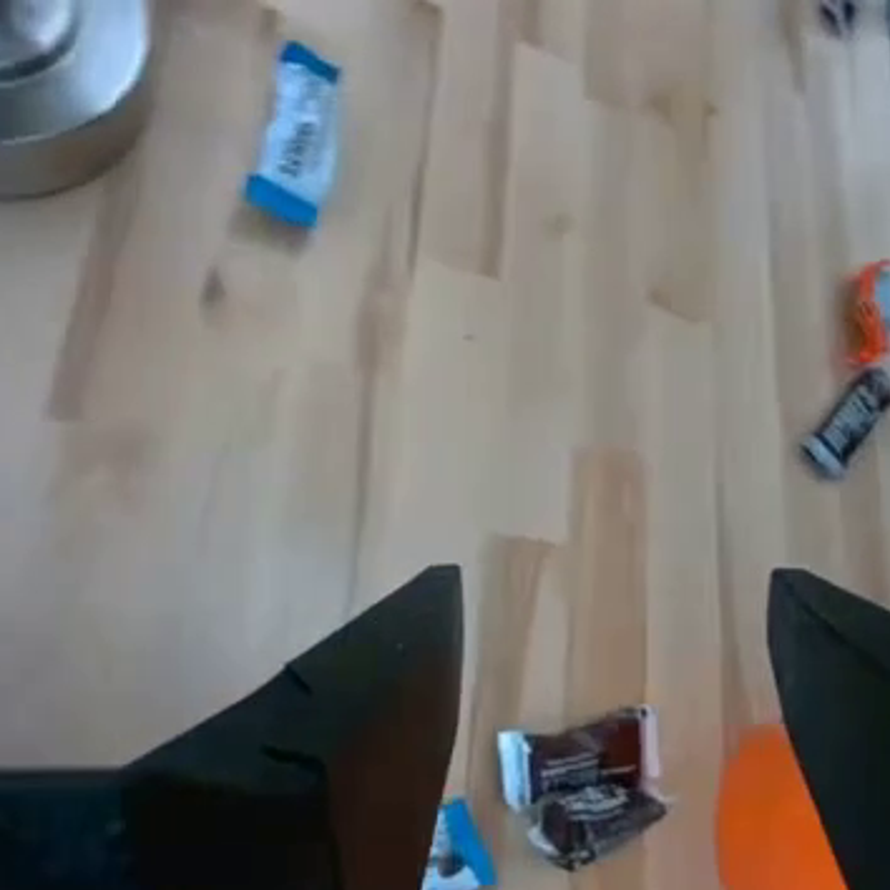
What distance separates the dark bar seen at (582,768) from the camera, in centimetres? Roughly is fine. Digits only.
34

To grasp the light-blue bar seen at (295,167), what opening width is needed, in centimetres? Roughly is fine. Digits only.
3

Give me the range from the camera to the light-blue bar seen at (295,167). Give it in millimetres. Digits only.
350

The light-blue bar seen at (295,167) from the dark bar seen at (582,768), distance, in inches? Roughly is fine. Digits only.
11

